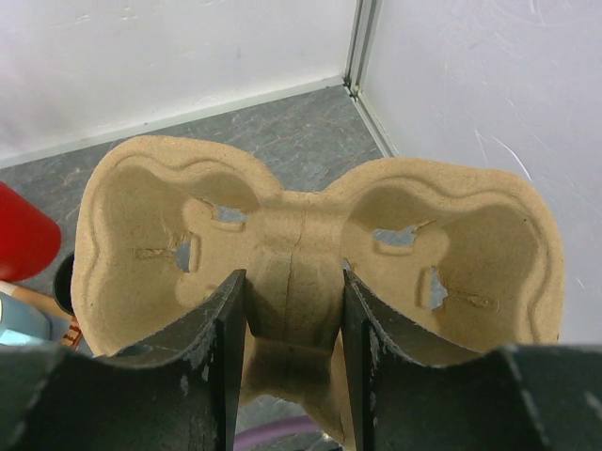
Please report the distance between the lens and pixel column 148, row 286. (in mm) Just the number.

175

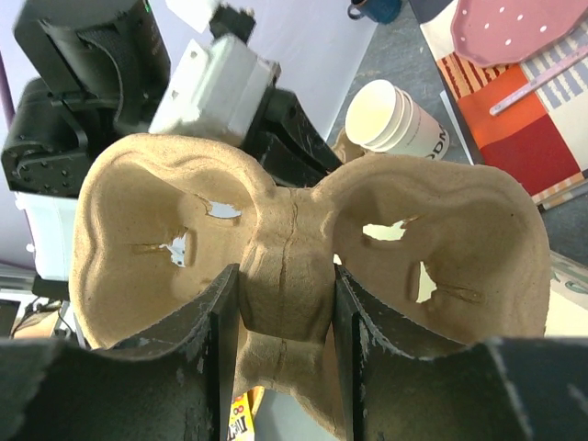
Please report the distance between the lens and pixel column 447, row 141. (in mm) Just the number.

534

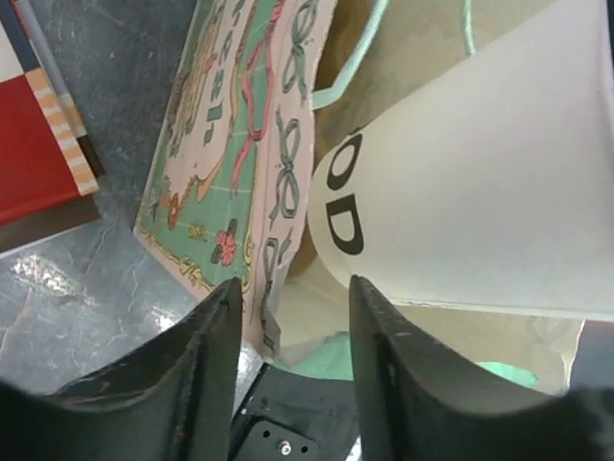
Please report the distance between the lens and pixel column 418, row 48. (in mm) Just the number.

305

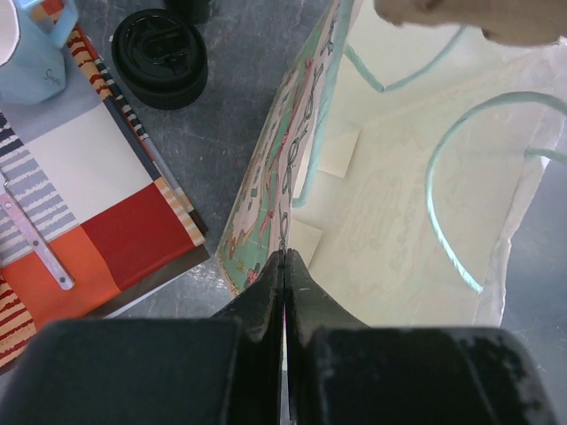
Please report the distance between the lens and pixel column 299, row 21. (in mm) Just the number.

406

